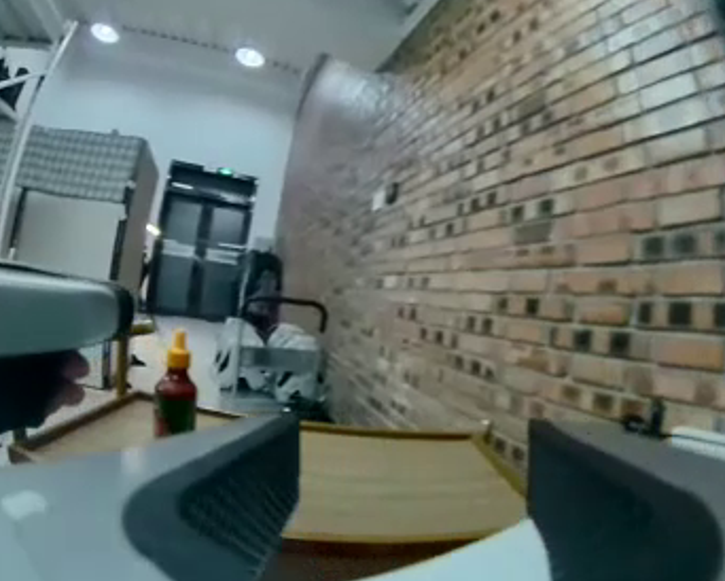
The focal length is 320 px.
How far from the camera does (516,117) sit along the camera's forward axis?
0.75 m

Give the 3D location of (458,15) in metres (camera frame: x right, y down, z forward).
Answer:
(0.382, -1.179, 1.048)

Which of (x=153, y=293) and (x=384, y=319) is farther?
(x=153, y=293)

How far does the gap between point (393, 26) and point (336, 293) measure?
5.648 feet

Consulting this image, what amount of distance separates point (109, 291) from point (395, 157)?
1.52m

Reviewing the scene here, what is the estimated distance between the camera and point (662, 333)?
1.307 feet

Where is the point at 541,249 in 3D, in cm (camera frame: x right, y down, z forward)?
(41.1, -9.2, 66.0)

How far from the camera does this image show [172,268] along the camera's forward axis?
557.4 cm

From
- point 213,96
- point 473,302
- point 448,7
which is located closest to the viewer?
point 473,302

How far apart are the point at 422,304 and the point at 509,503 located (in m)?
0.80

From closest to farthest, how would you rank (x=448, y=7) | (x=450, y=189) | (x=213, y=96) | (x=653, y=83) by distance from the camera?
(x=653, y=83), (x=450, y=189), (x=448, y=7), (x=213, y=96)

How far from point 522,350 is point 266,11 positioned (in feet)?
7.25

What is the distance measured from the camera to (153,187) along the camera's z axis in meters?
2.49

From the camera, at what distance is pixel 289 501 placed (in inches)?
3.37

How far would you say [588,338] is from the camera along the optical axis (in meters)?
0.53

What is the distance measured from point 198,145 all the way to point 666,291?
663.2 centimetres

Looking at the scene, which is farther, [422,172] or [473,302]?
[422,172]

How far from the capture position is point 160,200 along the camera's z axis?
17.344ft

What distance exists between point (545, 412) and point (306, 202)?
10.852 ft

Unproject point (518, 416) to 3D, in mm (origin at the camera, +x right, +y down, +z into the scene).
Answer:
(358, 304, 674)

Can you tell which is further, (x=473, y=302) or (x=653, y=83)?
(x=473, y=302)

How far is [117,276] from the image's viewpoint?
197.5 centimetres

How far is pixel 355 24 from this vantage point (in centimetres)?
154.2
